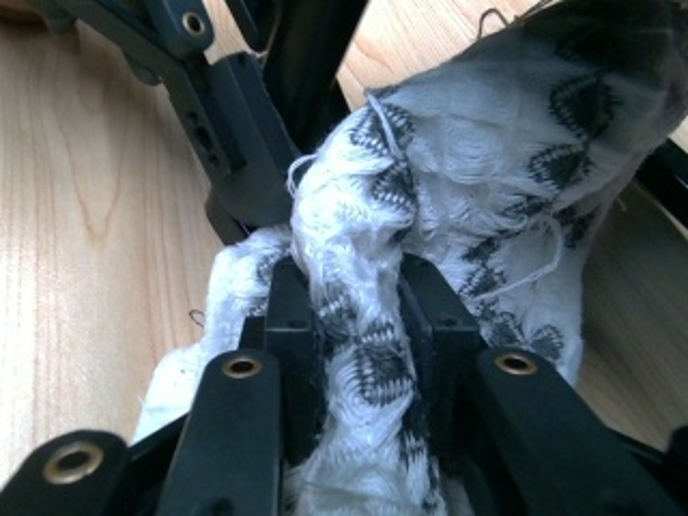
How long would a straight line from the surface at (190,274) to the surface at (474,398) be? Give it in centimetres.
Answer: Around 8.3 centimetres, point to point.
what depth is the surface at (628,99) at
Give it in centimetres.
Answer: It's roughly 9.3 centimetres from the lens.
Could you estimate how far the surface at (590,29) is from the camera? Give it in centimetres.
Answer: Close to 9.3 centimetres.
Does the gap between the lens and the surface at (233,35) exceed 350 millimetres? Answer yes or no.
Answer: no
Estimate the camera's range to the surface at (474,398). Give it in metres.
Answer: I'd say 0.070 metres.
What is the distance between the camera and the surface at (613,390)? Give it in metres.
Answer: It's 0.164 metres away.
